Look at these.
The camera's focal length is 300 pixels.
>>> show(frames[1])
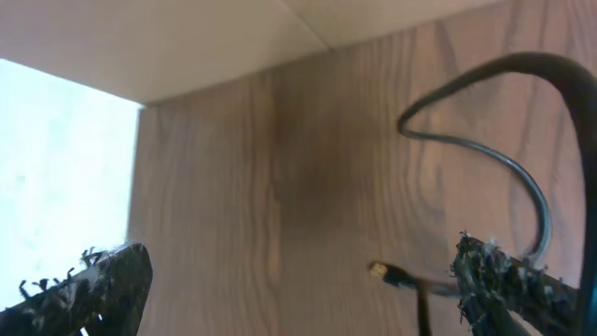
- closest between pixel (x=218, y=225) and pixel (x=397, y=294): Pixel (x=397, y=294).
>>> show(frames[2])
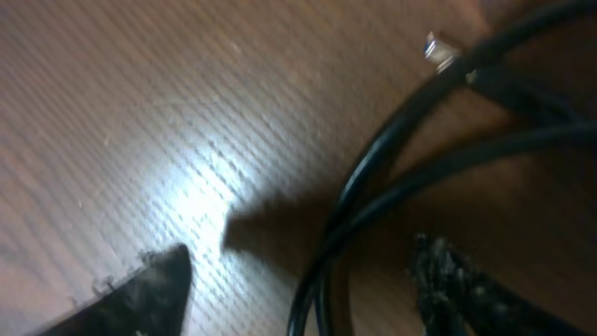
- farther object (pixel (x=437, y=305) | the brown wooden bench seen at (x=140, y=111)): The brown wooden bench seen at (x=140, y=111).
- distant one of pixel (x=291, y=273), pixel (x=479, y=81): Pixel (x=291, y=273).
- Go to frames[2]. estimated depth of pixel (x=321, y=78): 9.8 centimetres.
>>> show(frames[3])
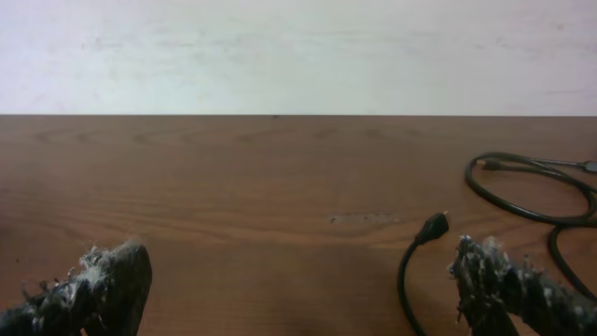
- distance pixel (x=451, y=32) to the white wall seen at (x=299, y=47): 26.3 centimetres.
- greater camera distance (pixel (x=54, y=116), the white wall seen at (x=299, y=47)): Pixel (x=54, y=116).
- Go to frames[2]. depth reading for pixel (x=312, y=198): 10.3 centimetres.
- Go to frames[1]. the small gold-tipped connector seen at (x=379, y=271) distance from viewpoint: 29.7 centimetres.
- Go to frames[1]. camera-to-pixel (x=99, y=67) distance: 44.4 centimetres.
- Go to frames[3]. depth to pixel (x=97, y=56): 58.7 centimetres.
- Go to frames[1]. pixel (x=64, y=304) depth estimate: 6.2 centimetres.
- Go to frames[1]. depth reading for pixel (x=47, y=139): 47.1 centimetres.
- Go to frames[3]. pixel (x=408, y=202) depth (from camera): 38.0 centimetres.
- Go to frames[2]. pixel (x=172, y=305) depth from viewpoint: 8.5 centimetres.
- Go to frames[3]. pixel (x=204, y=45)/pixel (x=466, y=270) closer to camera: Pixel (x=466, y=270).
